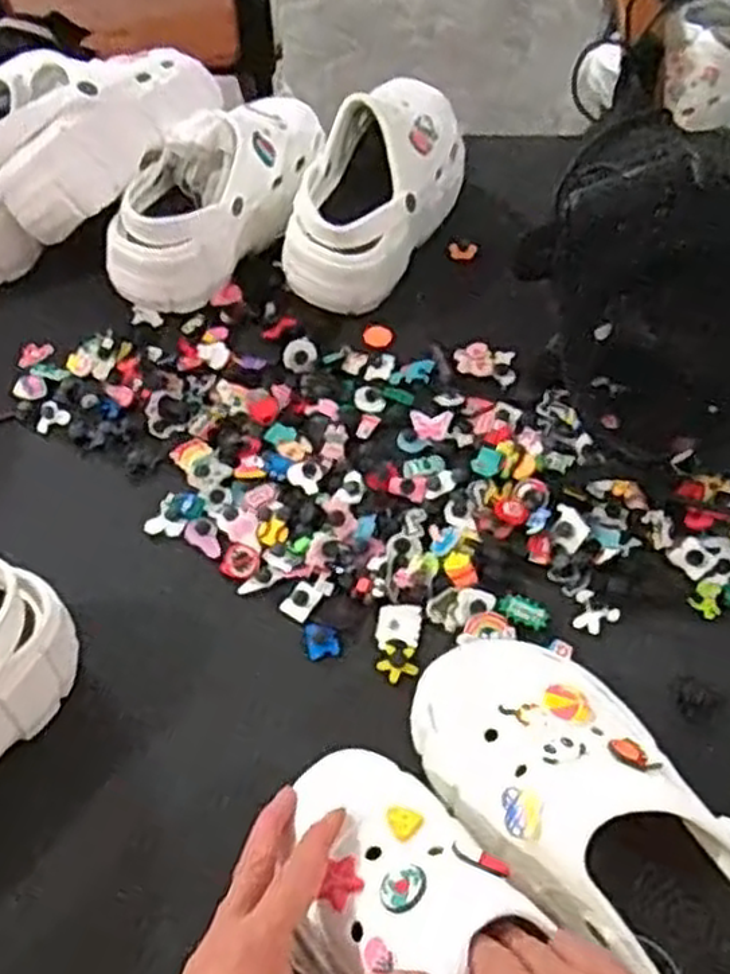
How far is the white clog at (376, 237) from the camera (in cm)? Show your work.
Edge pixels: (435, 87), (315, 306)
Physical span ≈ 21.6 cm
Span in the image = √((435 − 315)² + (306 − 87)²) = 250 px
Focal length ≈ 940 px
Distance from the camera = focal length × physical span ÷ span in the image = 940 × 21.6 ÷ 250 = 81.2 cm
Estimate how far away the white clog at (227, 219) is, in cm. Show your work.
Edge pixels: (114, 289), (307, 105)
Physical span ≈ 23.0 cm
Span in the image = √((307 − 114)² + (289 − 105)²) = 267 px
Distance from the camera = focal length × physical span ÷ span in the image = 940 × 23.0 ÷ 267 = 81.0 cm
